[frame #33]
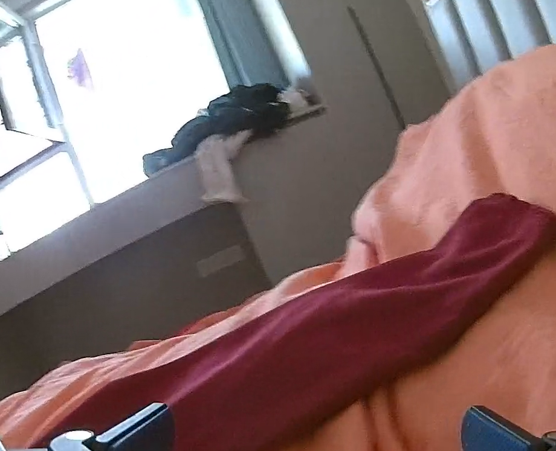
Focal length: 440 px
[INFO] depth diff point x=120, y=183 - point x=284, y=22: 0.7 m
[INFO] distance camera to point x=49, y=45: 2.5 m
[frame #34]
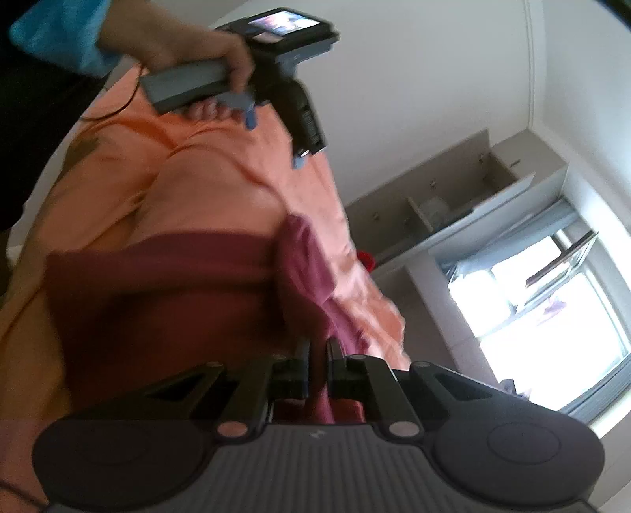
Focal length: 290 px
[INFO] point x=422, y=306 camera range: 2.4 m
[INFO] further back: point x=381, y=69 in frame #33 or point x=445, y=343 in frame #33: point x=381, y=69 in frame #33
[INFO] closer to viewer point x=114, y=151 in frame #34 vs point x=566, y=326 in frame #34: point x=114, y=151 in frame #34
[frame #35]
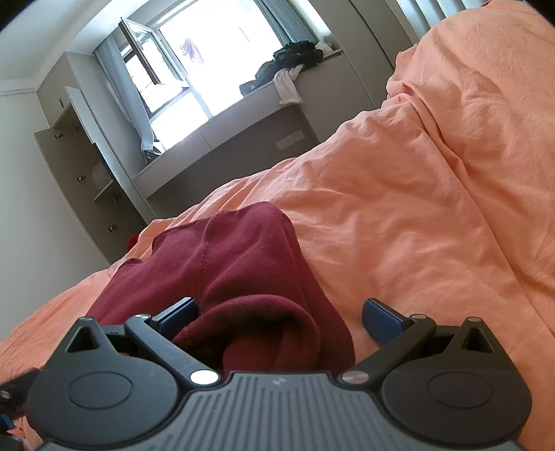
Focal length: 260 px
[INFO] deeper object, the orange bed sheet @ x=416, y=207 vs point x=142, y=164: point x=142, y=164
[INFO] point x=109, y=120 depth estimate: 1.7 m
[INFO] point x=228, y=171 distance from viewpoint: 2.3 m
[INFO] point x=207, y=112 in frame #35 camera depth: 2.2 m
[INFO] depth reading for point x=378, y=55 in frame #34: 1.3 m
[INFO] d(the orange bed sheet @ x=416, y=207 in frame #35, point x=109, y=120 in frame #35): 2.4 m
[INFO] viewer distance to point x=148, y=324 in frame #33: 2.3 m
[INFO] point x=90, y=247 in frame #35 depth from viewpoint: 1.7 m
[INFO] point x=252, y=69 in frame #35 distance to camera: 2.1 m
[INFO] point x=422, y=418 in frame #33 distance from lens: 0.2 m
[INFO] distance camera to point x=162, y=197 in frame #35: 2.1 m
